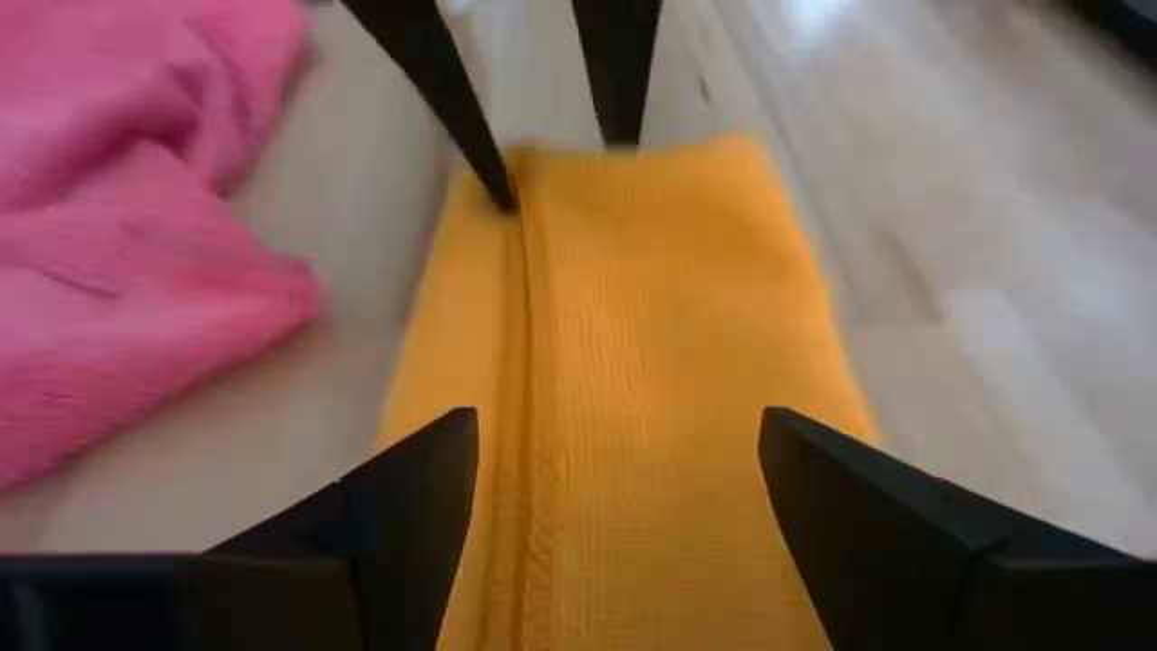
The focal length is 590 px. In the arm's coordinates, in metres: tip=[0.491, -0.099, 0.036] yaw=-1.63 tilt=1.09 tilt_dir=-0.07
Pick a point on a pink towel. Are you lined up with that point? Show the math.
Pink towel: pixel (150, 297)
Where the gripper would land if lowered straight down: (622, 493)
Gap right in the picture ≈ -0.124 m
Gap up in the picture ≈ 0.051 m
Picture right, in the arm's axes = (cos(yaw), sin(yaw)) = (cos(-1.63), sin(-1.63)) = (-0.059, -0.998)
Picture up, in the arm's axes = (-sin(yaw), cos(yaw)) = (0.998, -0.059)
Move = gap right · picture right + gap up · picture up = -0.124 · (-0.059, -0.998) + 0.051 · (0.998, -0.059) = (0.058, 0.121) m
Target = tip + move = (0.491, -0.099) + (0.058, 0.121) = (0.549, 0.022) m
Length of the move = √(0.058² + 0.121²) = 0.134 m
Lined up (within 0.02 m)? 0.134 ≥ 0.02, so no
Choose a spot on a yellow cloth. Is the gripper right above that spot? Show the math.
Yellow cloth: pixel (620, 322)
Where the gripper would land if lowered straight down: (622, 493)
Gap right in the picture ≈ 0.001 m
Gap up in the picture ≈ 0.046 m
Picture right, in the arm's axes = (cos(yaw), sin(yaw)) = (cos(-1.63), sin(-1.63)) = (-0.059, -0.998)
Picture up, in the arm's axes = (-sin(yaw), cos(yaw)) = (0.998, -0.059)
Move = gap right · picture right + gap up · picture up = 0.001 · (-0.059, -0.998) + 0.046 · (0.998, -0.059) = (0.046, -0.004) m
Target = tip + move = (0.491, -0.099) + (0.046, -0.004) = (0.537, -0.103) m
Length of the move = √(0.046² + (-0.004)²) = 0.046 m
Lined up (within 0.02 m)? 0.046 ≥ 0.02, so no
